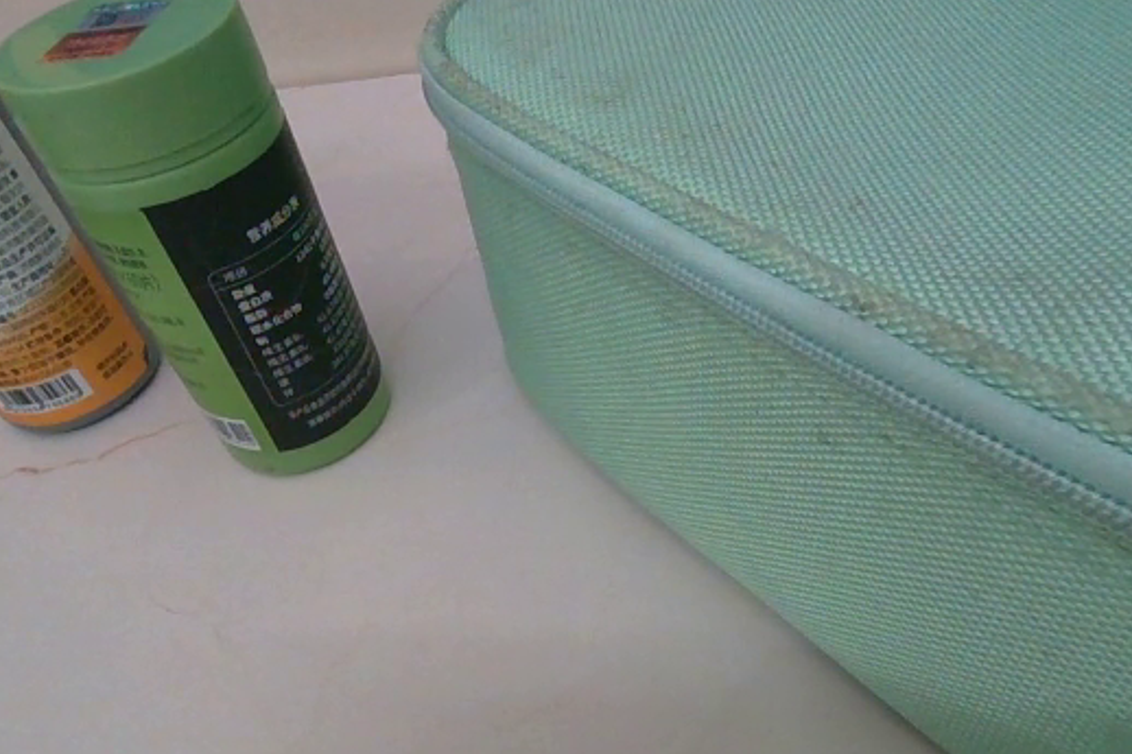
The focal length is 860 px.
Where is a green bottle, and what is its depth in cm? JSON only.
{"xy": [140, 92], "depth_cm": 15.2}
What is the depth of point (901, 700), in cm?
15.3
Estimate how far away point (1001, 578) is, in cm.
11.6
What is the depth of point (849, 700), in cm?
16.9
